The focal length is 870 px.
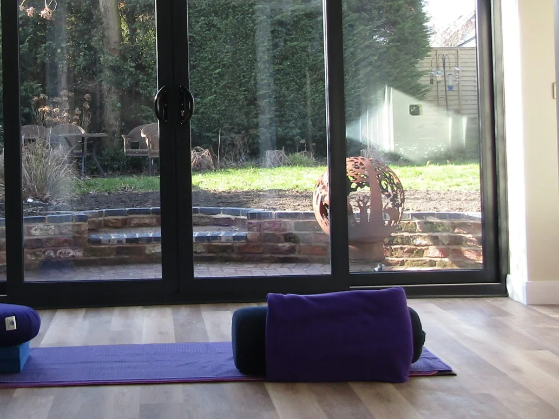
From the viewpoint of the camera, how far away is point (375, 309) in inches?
141

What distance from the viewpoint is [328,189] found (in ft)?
16.6

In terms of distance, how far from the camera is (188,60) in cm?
486

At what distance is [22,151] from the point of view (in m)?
4.73

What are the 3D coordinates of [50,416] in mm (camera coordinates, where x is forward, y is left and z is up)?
(3026, 794, -713)

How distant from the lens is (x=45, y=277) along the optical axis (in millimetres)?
4848

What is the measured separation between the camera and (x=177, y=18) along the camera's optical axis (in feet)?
15.8

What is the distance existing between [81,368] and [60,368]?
3.5 inches

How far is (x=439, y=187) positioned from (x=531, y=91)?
0.74 metres

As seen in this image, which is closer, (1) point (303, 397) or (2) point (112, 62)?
(1) point (303, 397)

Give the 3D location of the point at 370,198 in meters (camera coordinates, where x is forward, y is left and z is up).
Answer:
(5.16, -0.51, 0.07)

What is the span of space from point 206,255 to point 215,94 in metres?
0.92

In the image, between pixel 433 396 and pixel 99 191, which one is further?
pixel 99 191

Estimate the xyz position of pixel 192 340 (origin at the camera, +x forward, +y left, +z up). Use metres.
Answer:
(4.10, 0.41, -0.60)

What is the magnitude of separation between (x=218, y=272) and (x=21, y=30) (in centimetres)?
176

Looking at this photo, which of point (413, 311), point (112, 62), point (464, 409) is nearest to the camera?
point (464, 409)

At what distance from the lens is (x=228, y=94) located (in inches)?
194

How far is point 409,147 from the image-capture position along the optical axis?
17.0 feet

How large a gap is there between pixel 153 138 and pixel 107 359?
5.02ft

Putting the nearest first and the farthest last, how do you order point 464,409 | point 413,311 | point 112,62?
1. point 464,409
2. point 413,311
3. point 112,62

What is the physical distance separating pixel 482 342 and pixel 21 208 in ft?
8.10

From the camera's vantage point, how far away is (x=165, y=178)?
4890 millimetres
